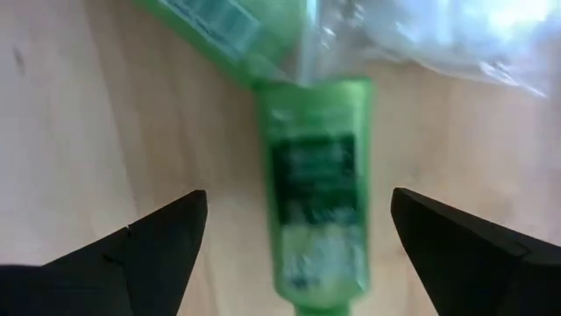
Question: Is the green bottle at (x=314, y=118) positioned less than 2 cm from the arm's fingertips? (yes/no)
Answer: No.

